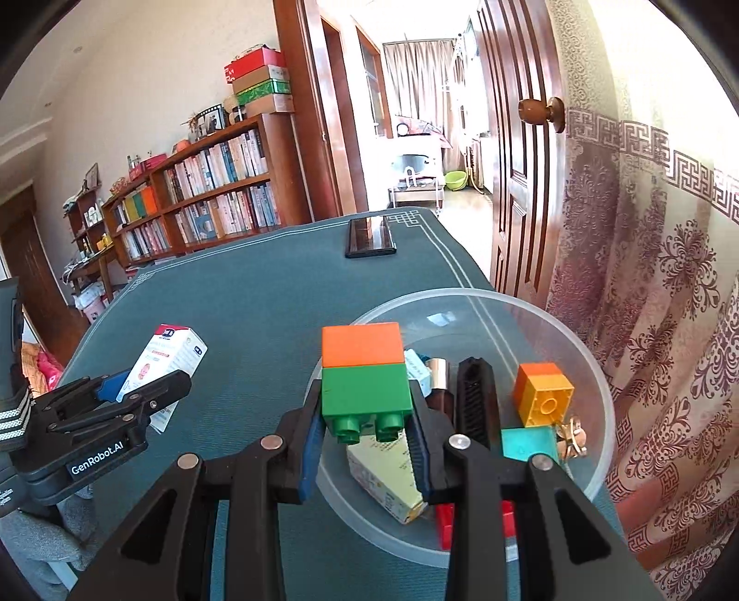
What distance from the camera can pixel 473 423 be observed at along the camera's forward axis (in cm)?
16.3

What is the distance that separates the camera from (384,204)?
297.2cm

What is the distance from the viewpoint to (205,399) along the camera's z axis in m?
0.247

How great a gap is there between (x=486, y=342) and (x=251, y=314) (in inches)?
11.06

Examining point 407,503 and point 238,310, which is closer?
point 407,503

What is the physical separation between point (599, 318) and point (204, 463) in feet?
1.712

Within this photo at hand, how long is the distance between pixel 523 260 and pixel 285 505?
801 mm

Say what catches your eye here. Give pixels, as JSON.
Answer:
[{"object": "clear plastic bowl", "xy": [596, 370]}]

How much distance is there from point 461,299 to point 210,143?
4.372 ft

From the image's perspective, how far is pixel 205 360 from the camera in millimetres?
292

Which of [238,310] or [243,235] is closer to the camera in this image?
[238,310]

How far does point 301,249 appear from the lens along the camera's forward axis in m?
0.485

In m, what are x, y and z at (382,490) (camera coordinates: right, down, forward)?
(0.010, 0.091, 0.129)

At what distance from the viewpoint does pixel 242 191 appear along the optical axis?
1.133m

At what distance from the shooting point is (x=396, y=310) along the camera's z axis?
0.816 feet

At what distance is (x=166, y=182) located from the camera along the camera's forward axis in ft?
3.853

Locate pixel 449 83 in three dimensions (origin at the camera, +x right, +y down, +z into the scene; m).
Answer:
(1.305, -3.571, 3.134)

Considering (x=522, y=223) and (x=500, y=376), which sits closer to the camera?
(x=500, y=376)
